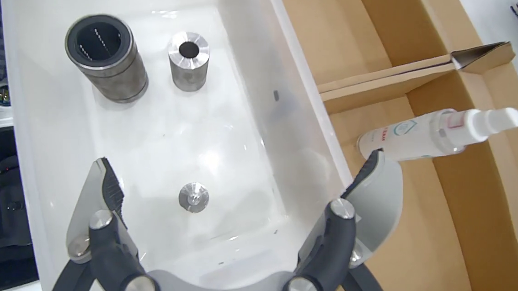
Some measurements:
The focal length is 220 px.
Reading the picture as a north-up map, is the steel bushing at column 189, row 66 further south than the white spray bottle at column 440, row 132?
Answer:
no
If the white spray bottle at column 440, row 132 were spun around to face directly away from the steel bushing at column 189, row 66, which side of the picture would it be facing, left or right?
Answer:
right
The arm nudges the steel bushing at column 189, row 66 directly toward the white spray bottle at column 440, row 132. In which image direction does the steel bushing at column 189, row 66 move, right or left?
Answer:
right
